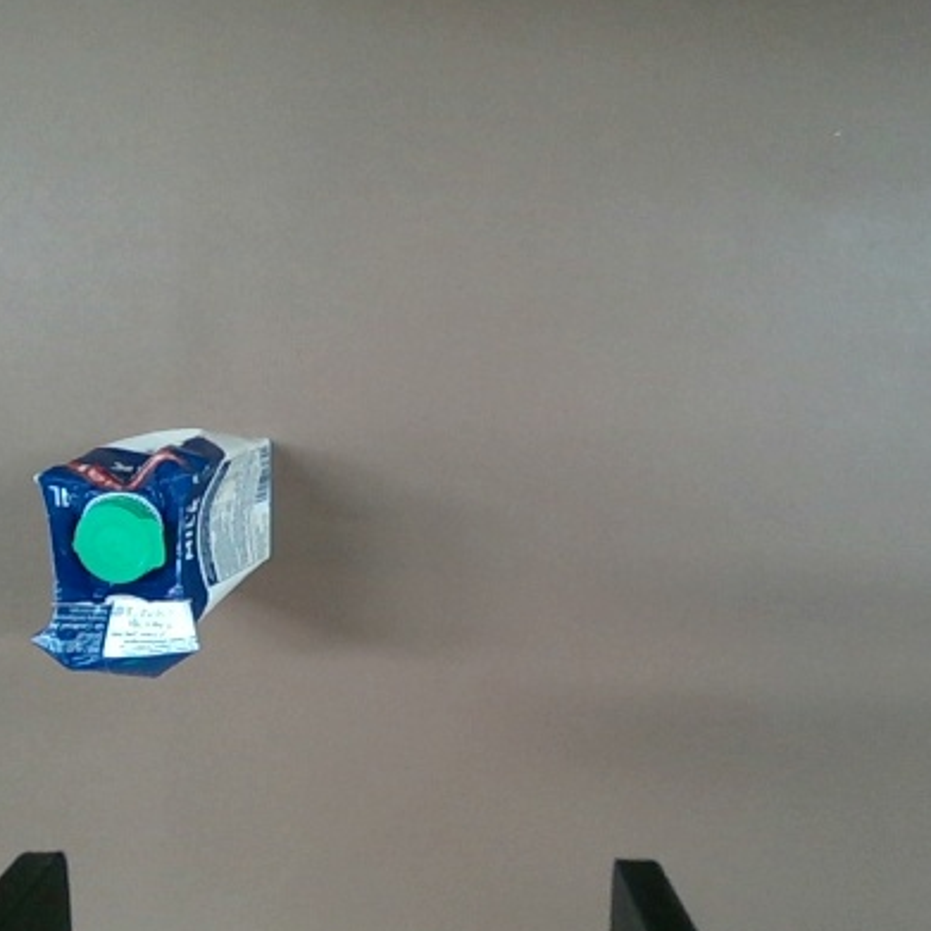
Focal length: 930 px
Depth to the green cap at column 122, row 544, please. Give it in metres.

Around 0.333 metres

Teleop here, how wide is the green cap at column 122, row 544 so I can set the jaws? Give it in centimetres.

Around 3.2 centimetres

